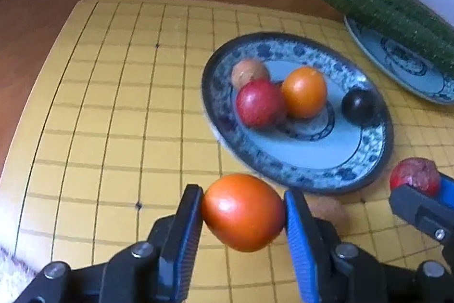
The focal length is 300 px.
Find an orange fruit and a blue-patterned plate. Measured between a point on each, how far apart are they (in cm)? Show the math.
Orange fruit: pixel (243, 211), depth ~ 10.4 cm
Blue-patterned plate: pixel (323, 153), depth ~ 19.3 cm
Gap across the image ~ 5.6 cm
Depth gap = 19.3 - 10.4 = 8.9 cm
Straight-line distance = sqrt(gap across the image**2 + depth gap**2) = sqrt(5.6**2 + 8.9**2) = 10.5 cm
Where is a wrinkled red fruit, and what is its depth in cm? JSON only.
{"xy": [417, 172], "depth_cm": 13.9}
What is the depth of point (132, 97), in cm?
19.3
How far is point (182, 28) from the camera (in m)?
0.25
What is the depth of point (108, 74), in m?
0.20
